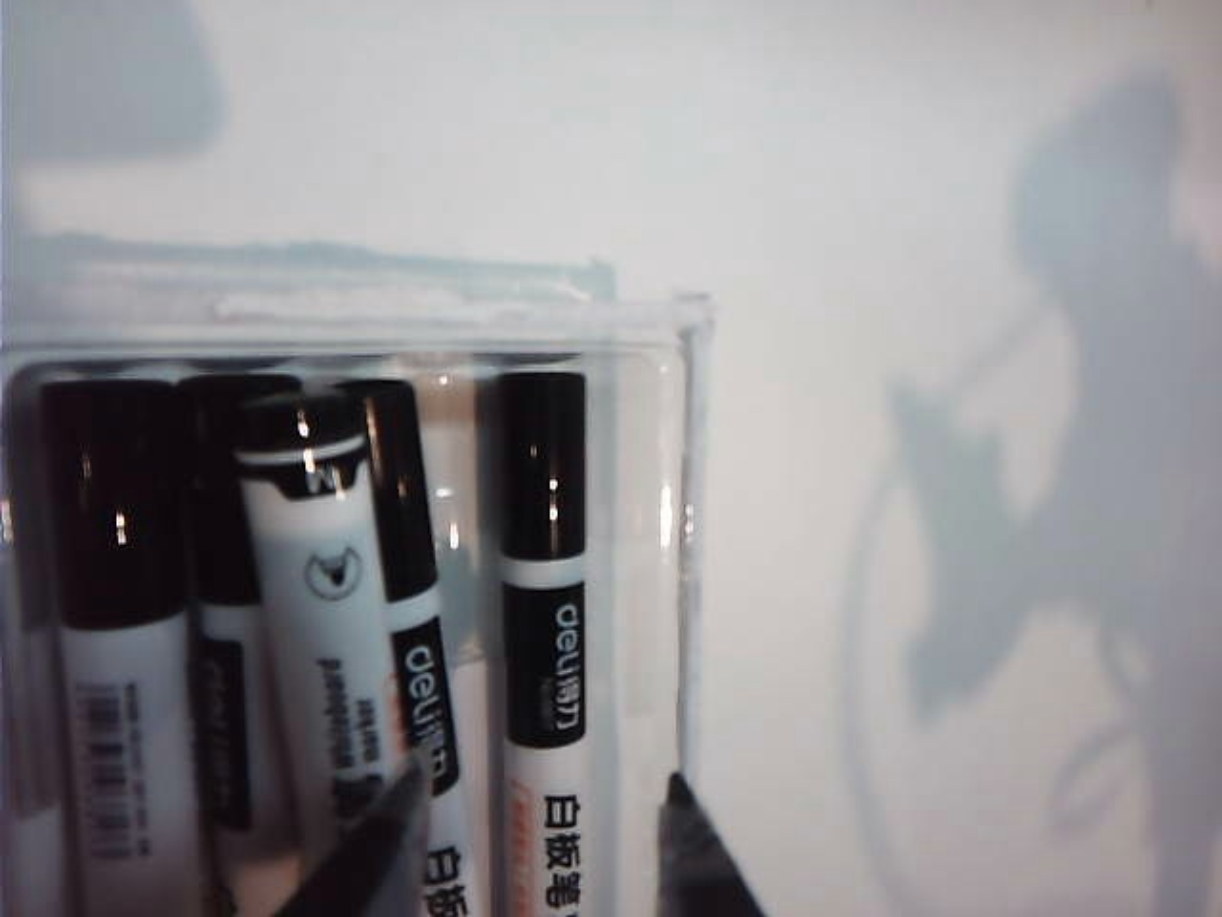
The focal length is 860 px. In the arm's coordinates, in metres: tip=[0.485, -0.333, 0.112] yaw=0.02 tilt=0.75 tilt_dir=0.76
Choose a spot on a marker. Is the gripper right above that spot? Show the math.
Marker: at (111, 430)
Going straight down, the gripper lands at: (411, 709)
Offset right in the image ≈ -0.038 m
Offset up in the image ≈ 0.040 m
Image right, in the arm's axes = (cos(yaw), sin(yaw)) = (cos(0.02), sin(0.02)) = (1.000, 0.020)
Image up, in the arm's axes = (-sin(yaw), cos(yaw)) = (-0.020, 1.000)
Move = offset right · image right + offset up · image up = -0.038 · (1.000, 0.020) + 0.040 · (-0.020, 1.000) = (-0.039, 0.039) m
Target = tip + move = (0.485, -0.333) + (-0.039, 0.039) = (0.446, -0.294) m
Distance to move = √((-0.039)² + 0.039²) = 0.055 m
Lined up (within 0.02 m)? 0.055 ≥ 0.02, so no
